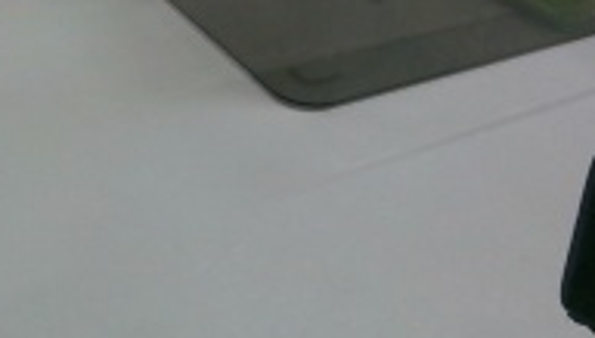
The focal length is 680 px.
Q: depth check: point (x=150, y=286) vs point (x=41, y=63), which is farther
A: point (x=41, y=63)
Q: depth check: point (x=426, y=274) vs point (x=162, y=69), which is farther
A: point (x=162, y=69)
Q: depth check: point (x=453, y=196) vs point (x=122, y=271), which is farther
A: point (x=453, y=196)
